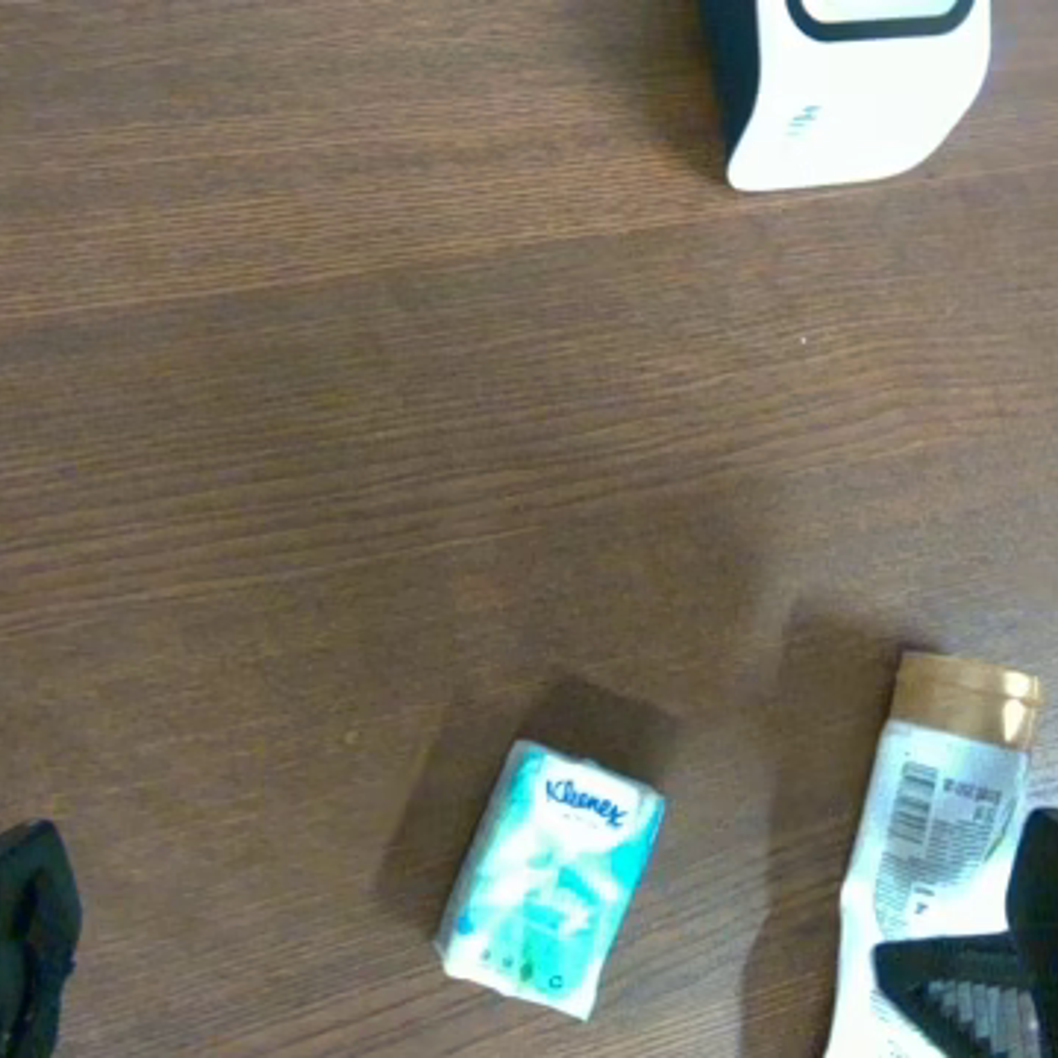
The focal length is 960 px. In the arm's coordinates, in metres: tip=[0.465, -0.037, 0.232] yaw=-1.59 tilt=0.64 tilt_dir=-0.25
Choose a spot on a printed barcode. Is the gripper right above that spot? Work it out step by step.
Printed barcode: pixel (915, 777)
Going straight down, the gripper lands at: (426, 738)
Error right in the image ≈ 0.168 m
Error up in the image ≈ -0.012 m
Image right, in the arm's axes = (cos(yaw), sin(yaw)) = (cos(-1.59), sin(-1.59)) = (-0.019, -1.000)
Image up, in the arm's axes = (-sin(yaw), cos(yaw)) = (1.000, -0.019)
Move = error right × image right + error up × image up = 0.168 × (-0.019, -1.000) + (-0.012) × (1.000, -0.019) = (-0.015, -0.168) m
Goal = tip + move = (0.465, -0.037) + (-0.015, -0.168) = (0.450, -0.205) m
Distance to move = √((-0.015)² + (-0.168)²) = 0.169 m
Lined up (within 0.02 m)? 0.169 ≥ 0.02, so no
